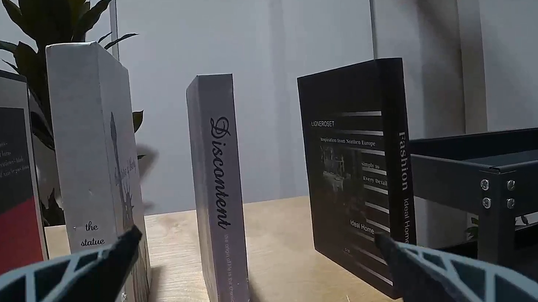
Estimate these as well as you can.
(1) Would a robot be mistaken if it reported that the grey book at pixel (209, 96) appears left of the plant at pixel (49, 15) in the camera image?
Solution: Yes
(2) If only the right half of the picture were blacked out, would the dark book at pixel (353, 114) be mostly blacked out too?
Solution: Yes
(3) If pixels are streamed from the bottom row upward, does the dark book at pixel (353, 114) arrive before the plant?
Solution: Yes
(4) If a point cloud filter discards everything nearer than a cutoff distance, which of the grey book at pixel (209, 96) or the plant could survive while the other is cut?
Solution: The plant
(5) A tight bounding box around the plant must grow to also include the dark book at pixel (353, 114). Which side edge has to be pushed outward, the left or right one?
Solution: Right
(6) If you spun the picture half a turn, which of the plant or the grey book at pixel (209, 96) would sit lower in the frame?
Solution: The plant
